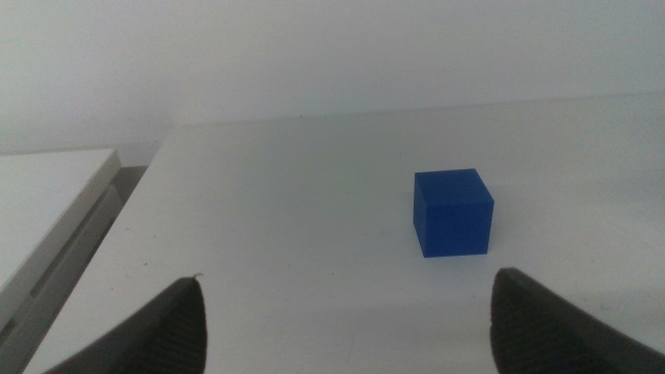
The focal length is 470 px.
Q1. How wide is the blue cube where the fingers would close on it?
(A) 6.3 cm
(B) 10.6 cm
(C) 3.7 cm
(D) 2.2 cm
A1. (A) 6.3 cm

